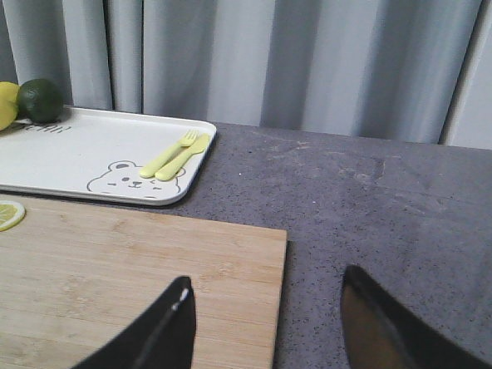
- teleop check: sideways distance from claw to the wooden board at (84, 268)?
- Left 6.4 inches
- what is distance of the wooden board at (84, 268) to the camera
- ~14.4 inches
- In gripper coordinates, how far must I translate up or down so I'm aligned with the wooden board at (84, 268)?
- Down 4.8 inches
